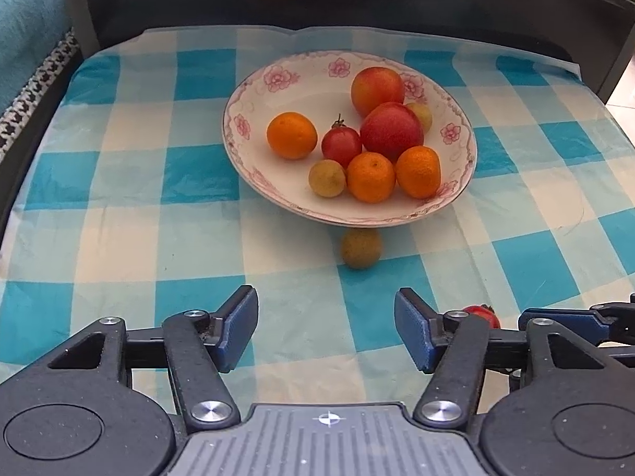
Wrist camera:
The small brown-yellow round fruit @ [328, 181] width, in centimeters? 2.4
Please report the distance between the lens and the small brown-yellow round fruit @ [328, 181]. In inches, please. 9.8
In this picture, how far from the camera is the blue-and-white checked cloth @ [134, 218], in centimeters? 24.4
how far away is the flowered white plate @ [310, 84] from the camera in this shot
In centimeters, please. 32.6
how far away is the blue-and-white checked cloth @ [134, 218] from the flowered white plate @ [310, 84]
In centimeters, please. 18.3
